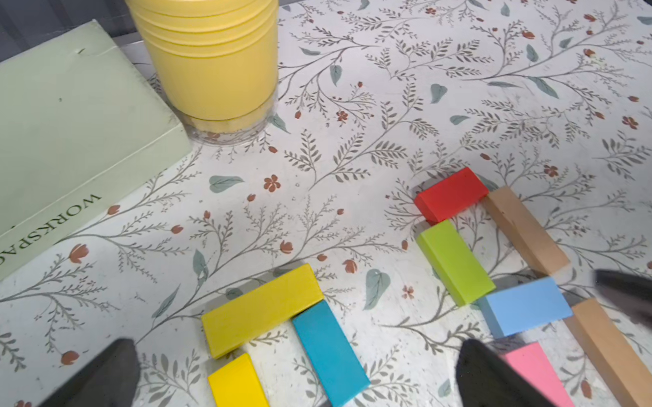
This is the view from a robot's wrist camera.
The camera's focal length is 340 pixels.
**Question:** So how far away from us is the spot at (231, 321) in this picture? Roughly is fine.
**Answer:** Approximately 252 millimetres

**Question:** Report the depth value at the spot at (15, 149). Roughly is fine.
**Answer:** Approximately 257 millimetres

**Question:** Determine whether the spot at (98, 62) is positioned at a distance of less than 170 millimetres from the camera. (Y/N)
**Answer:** N

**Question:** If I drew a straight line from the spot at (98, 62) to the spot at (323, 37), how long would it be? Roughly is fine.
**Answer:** Approximately 256 millimetres

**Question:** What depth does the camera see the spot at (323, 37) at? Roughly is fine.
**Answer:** Approximately 409 millimetres

